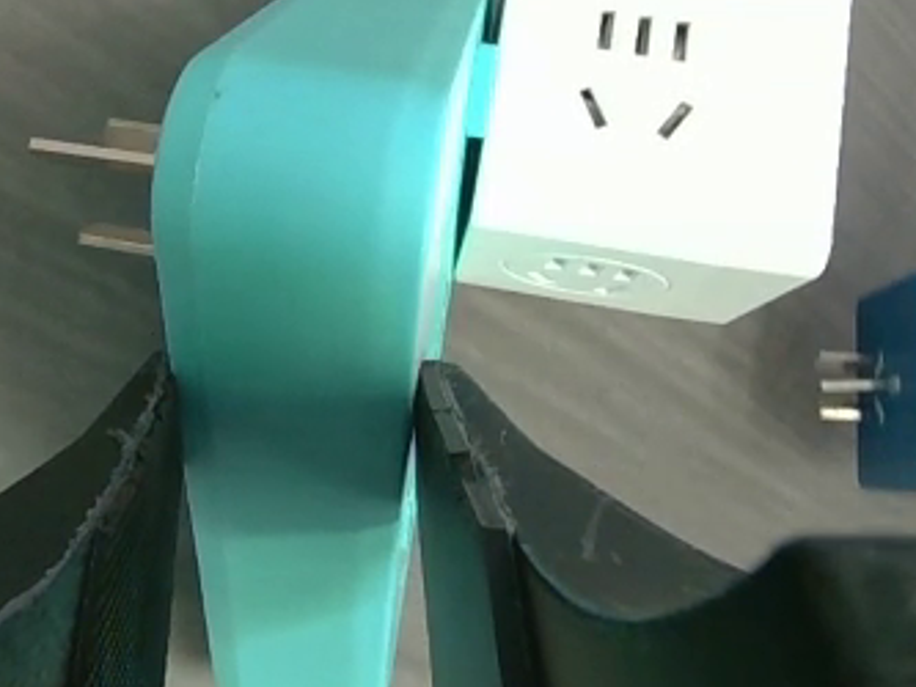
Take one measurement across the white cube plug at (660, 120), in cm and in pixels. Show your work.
True size ≈ 5.7 cm
Edge pixels: (493, 94), (838, 148)
Apparent size = √((838 − 493)² + (148 − 94)²) = 349 px
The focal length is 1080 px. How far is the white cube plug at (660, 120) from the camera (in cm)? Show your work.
Distance from the camera = focal length × true size / apparent size = 1080 × 5.7 / 349 = 17.6 cm
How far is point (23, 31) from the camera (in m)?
0.195
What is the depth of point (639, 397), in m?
0.289
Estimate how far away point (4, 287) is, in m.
0.190
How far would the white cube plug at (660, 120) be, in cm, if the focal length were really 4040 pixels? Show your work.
Distance from the camera = focal length × true size / apparent size = 4040 × 5.7 / 349 = 66.0 cm
